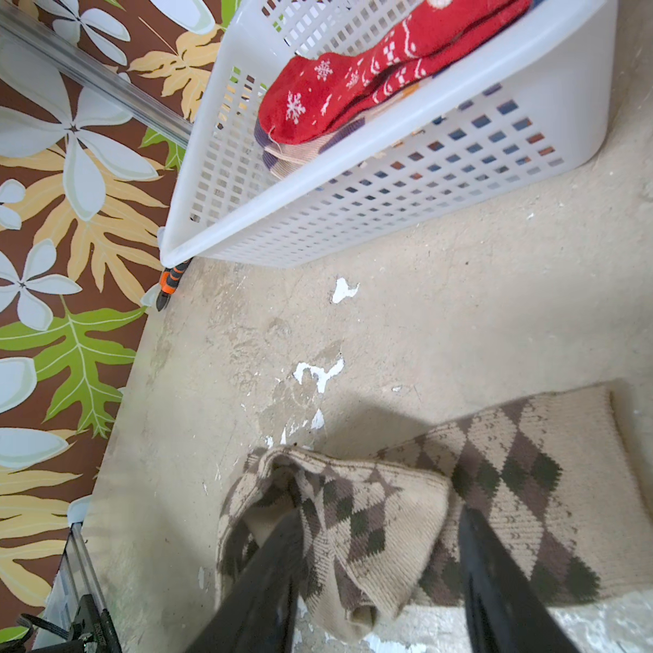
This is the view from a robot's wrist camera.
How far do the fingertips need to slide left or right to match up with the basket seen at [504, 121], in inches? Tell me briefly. My estimate is 1.9 inches to the right.
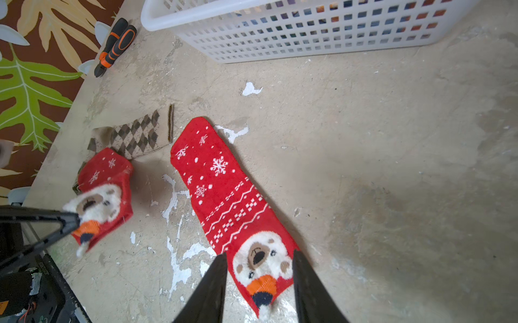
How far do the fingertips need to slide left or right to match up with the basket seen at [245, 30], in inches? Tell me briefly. My estimate is 0.6 inches to the left.
